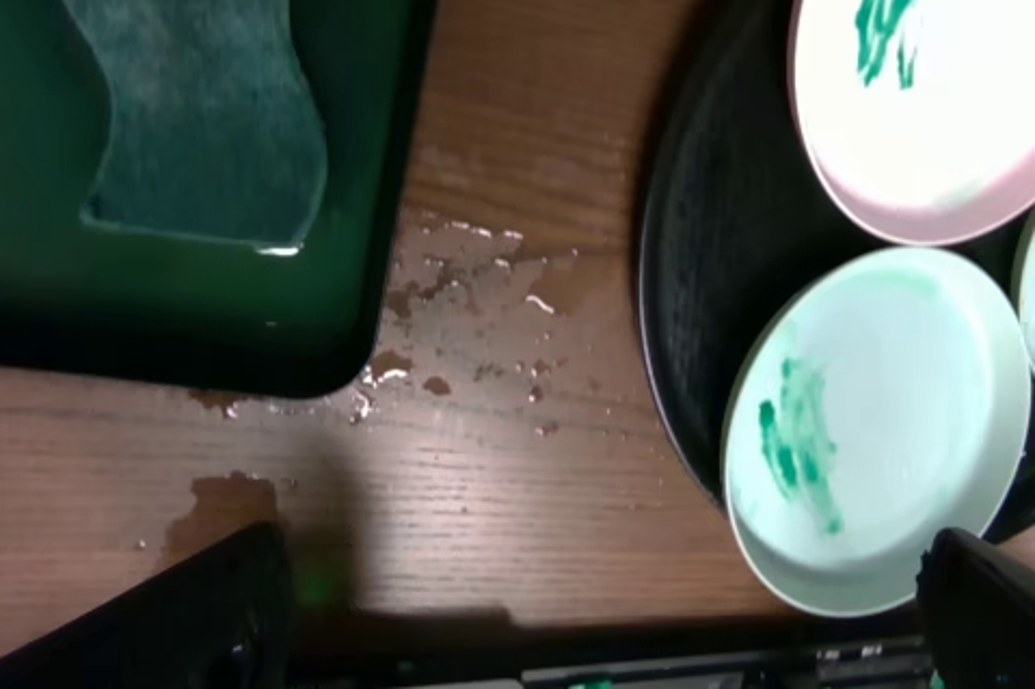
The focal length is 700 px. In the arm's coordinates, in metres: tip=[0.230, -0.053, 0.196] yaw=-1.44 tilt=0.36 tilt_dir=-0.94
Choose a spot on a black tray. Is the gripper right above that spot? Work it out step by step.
Black tray: pixel (748, 234)
Where the gripper would land: (446, 259)
Gap right in the image ≈ 0.132 m
Gap up in the image ≈ 0.007 m
Image right, in the arm's axes = (cos(yaw), sin(yaw)) = (cos(-1.44), sin(-1.44)) = (0.130, -0.991)
Image up, in the arm's axes = (-sin(yaw), cos(yaw)) = (0.991, 0.130)
Move = gap right × image right + gap up × image up = 0.132 × (0.130, -0.991) + 0.007 × (0.991, 0.130) = (0.024, -0.130) m
Target = tip + move = (0.230, -0.053) + (0.024, -0.130) = (0.254, -0.183) m
Length of the move = √(0.024² + (-0.130)²) = 0.132 m
Lined up (within 0.02 m)? 0.132 ≥ 0.02, so no
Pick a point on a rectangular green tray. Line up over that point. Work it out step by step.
Rectangular green tray: pixel (44, 292)
Where the gripper would land: (446, 259)
Gap right in the image ≈ -0.139 m
Gap up in the image ≈ -0.004 m
Image right, in the arm's axes = (cos(yaw), sin(yaw)) = (cos(-1.44), sin(-1.44)) = (0.130, -0.991)
Image up, in the arm's axes = (-sin(yaw), cos(yaw)) = (0.991, 0.130)
Move = gap right × image right + gap up × image up = -0.139 × (0.130, -0.991) + (-0.004) × (0.991, 0.130) = (-0.022, 0.137) m
Target = tip + move = (0.230, -0.053) + (-0.022, 0.137) = (0.208, 0.084) m
Length of the move = √((-0.022)² + 0.137²) = 0.139 m
Lined up already (within 0.02 m)? 0.139 ≥ 0.02, so no
